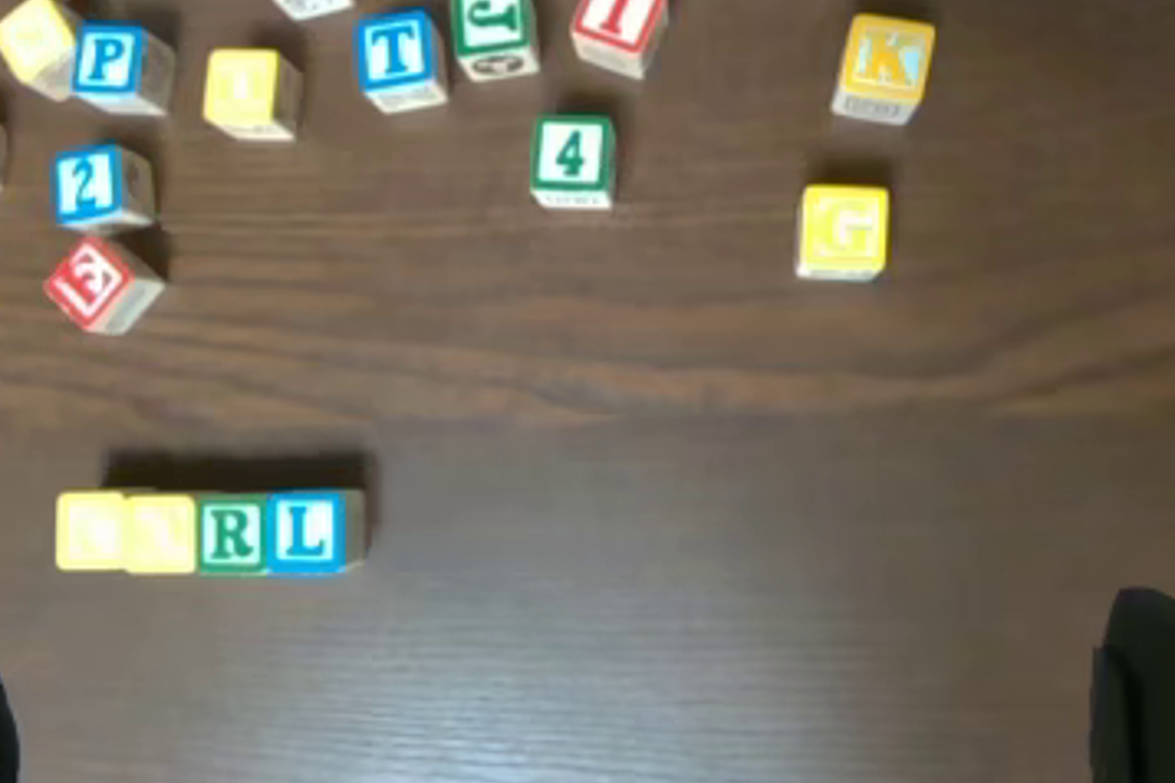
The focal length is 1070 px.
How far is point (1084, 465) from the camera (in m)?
0.398
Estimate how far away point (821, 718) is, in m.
0.404
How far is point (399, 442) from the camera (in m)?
0.443
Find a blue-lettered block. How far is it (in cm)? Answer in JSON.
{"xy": [103, 176], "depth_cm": 44.5}
